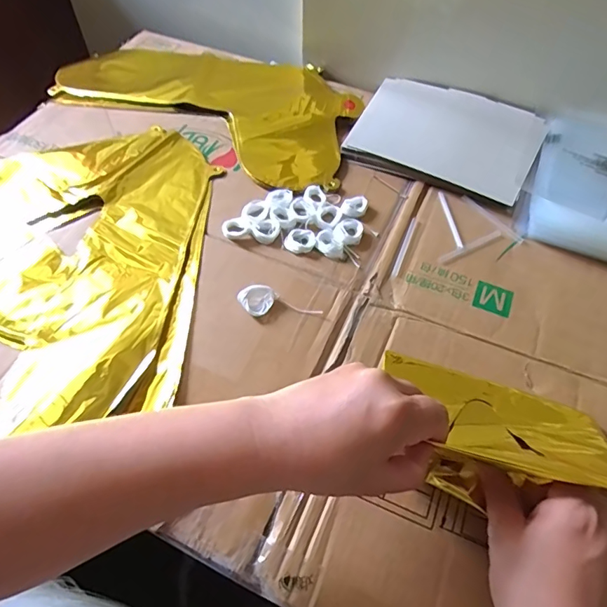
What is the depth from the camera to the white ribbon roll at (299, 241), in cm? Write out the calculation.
Opposite edges: (283, 242), (315, 242)
Actual span parallel to the image plane ≈ 3.2 cm
Span in the image = 315 - 283 = 32 px
Focal length ≈ 480 px
Depth = focal length × actual span / span in the image = 480 × 3.2 / 32 = 48.0 cm
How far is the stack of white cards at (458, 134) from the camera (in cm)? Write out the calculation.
Opposite edges: (363, 109), (532, 164)
Actual span parallel to the image plane ≈ 21.2 cm
Span in the image = √((532 - 363)² + (164 - 109)²) = 178 px
Depth = focal length × actual span / span in the image = 480 × 21.2 / 178 = 57.2 cm
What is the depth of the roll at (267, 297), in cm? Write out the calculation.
Opposite edges: (247, 313), (321, 310)
Actual span parallel to the image plane ≈ 6.6 cm
Span in the image = √((321 - 247)² + (313 - 310)²) = 74 px
Depth = focal length × actual span / span in the image = 480 × 6.6 / 74 = 42.8 cm
